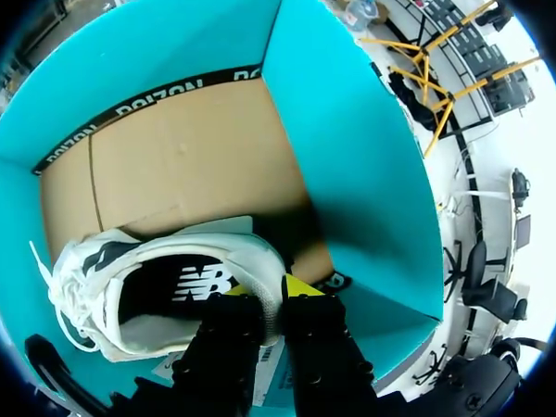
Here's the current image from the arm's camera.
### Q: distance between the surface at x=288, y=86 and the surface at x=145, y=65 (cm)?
approximately 14.9 cm

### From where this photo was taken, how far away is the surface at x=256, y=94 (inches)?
approximately 8.4 in

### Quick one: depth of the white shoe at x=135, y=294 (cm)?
approximately 11.2 cm

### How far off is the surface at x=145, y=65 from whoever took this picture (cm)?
approximately 11.9 cm

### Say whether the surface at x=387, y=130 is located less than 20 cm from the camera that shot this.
yes

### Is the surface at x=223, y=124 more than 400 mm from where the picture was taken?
no

